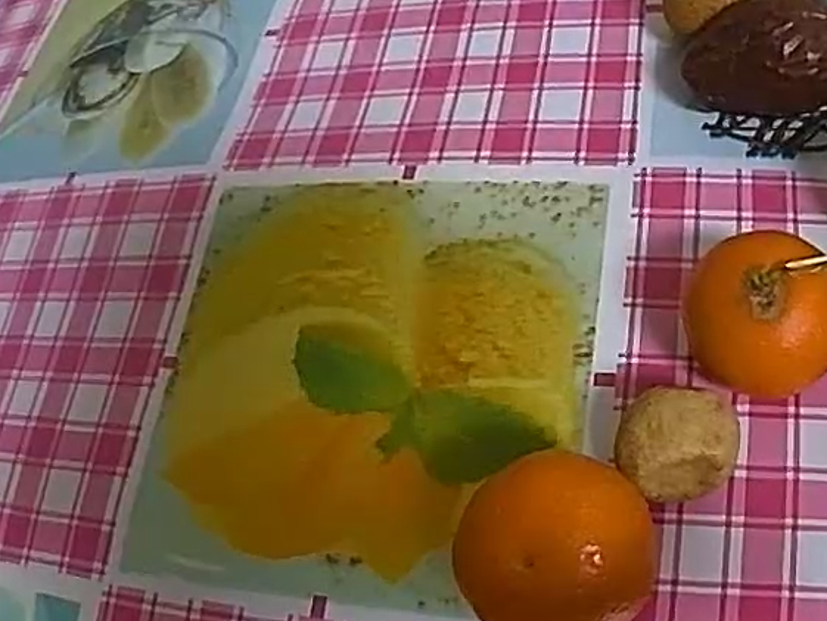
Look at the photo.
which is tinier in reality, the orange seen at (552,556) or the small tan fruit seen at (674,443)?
small tan fruit

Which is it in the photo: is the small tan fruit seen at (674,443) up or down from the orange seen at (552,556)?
up

